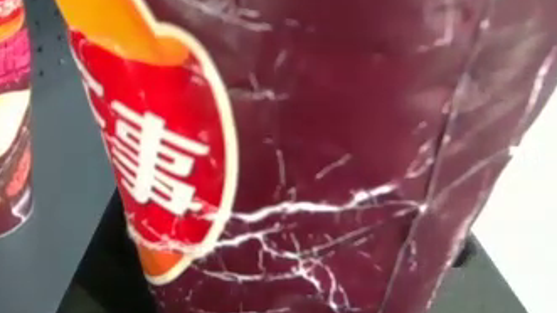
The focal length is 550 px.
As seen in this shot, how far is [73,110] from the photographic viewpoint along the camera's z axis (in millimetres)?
457

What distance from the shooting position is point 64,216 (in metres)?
0.369

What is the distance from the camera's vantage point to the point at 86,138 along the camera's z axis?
0.434 metres

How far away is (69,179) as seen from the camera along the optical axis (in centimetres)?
39.7

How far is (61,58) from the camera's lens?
46.0cm

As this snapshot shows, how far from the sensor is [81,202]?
382 mm

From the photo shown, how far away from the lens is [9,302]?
313 mm
